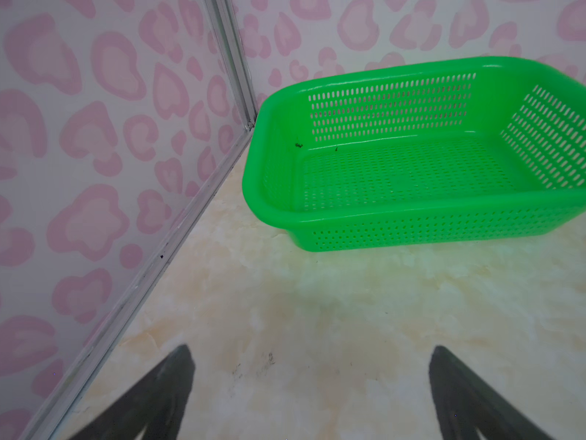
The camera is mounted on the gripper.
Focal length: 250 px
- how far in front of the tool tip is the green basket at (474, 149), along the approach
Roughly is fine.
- Something like 0.31 m.
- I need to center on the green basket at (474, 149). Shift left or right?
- Pretty sure it's right.
